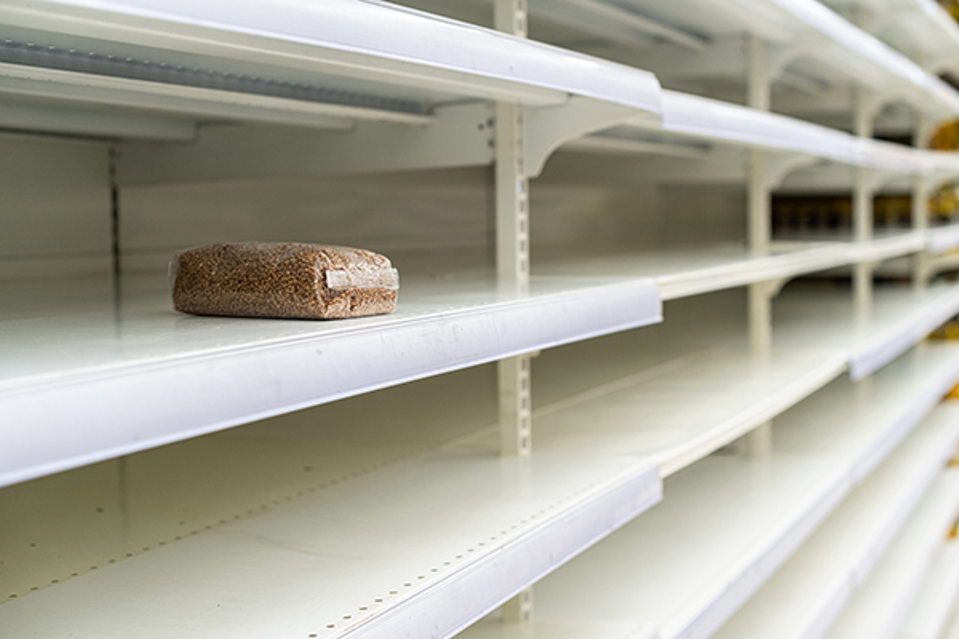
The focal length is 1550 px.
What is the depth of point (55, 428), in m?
0.989
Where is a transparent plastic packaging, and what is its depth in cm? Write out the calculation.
Pixel: (283, 281)
Edges: (170, 277), (398, 285)
Apparent size = √((398 - 170)² + (285 - 277)²) = 228 px
Real size ≈ 18.0 cm
Distance = focal length × real size / apparent size = 1550 × 18.0 / 228 = 122.4 cm
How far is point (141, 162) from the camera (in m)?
1.698
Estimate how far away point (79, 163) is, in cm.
168.2
